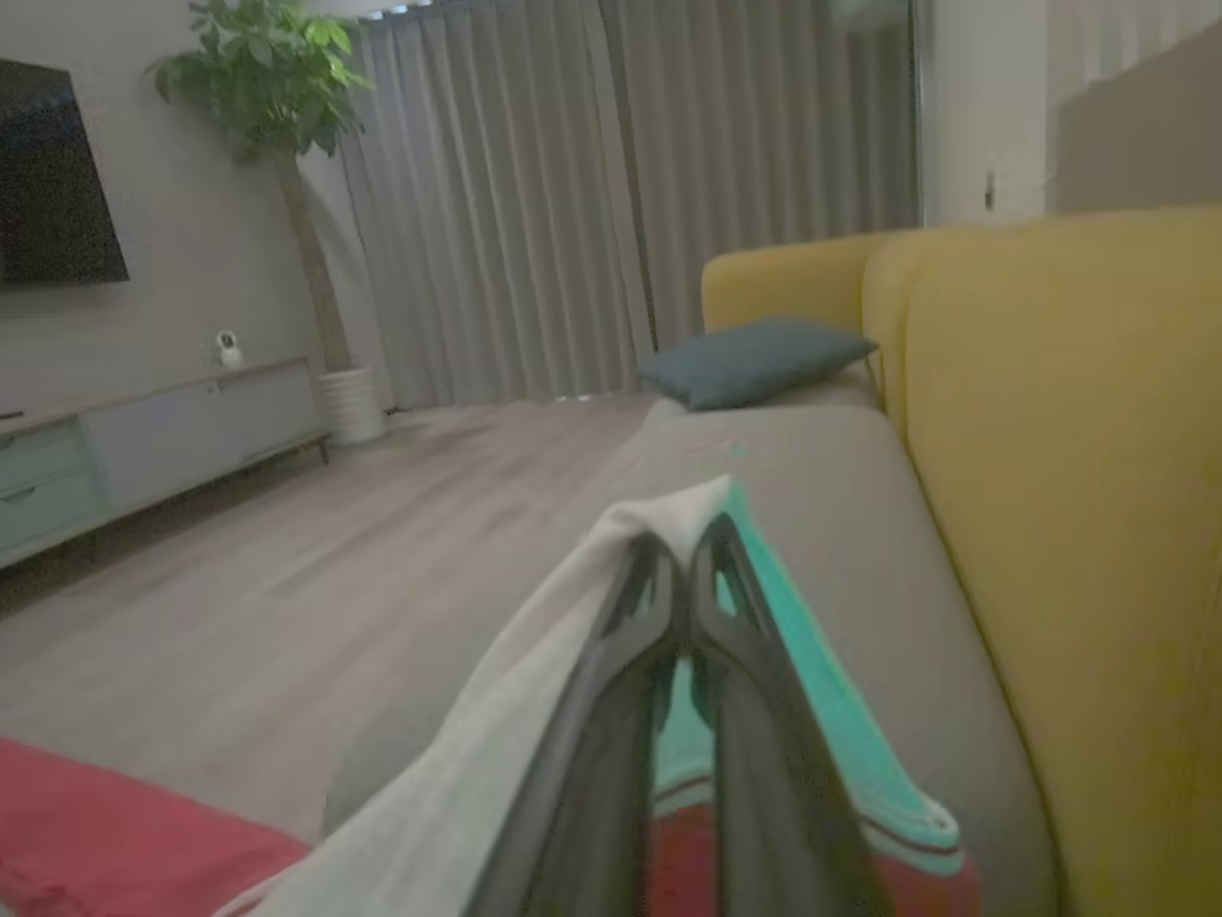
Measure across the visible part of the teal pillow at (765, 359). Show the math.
Actual span ~ 49.6 cm
Endpoints: (657, 389), (858, 334)
Span in pixels = sqrt((858 - 657)**2 + (389 - 334)**2) = 208 px
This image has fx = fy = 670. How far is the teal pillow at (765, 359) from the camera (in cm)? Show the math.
Depth = focal length * actual span / span in pixels = 670 * 49.6 / 208 = 159.8 cm
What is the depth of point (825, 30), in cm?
308.5
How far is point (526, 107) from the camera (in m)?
3.433
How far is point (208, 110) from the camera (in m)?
2.849
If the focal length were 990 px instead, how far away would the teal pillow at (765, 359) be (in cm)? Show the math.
Depth = focal length * actual span / span in pixels = 990 * 49.6 / 208 = 236.1 cm
